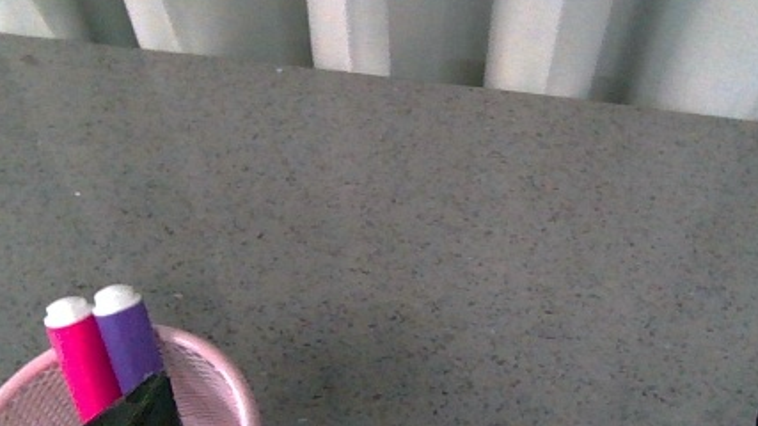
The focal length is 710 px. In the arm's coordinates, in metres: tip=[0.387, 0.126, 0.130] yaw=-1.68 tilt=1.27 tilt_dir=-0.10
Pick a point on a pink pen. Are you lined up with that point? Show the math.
Pink pen: at (70, 325)
Spot straight below the gripper: below the picture
Gap right in the picture ≈ -0.112 m
Gap up in the picture ≈ 0.073 m
Picture right, in the arm's axes = (cos(yaw), sin(yaw)) = (cos(-1.68), sin(-1.68)) = (-0.109, -0.994)
Picture up, in the arm's axes = (-sin(yaw), cos(yaw)) = (0.994, -0.109)
Move = gap right * picture right + gap up * picture up = -0.112 * (-0.109, -0.994) + 0.073 * (0.994, -0.109) = (0.085, 0.103) m
Goal = tip + move = (0.387, 0.126) + (0.085, 0.103) = (0.472, 0.229) m
Distance to move = sqrt(0.085^2 + 0.103^2) = 0.134 m
Lined up (within 0.02 m)? 0.134 >= 0.02, so no
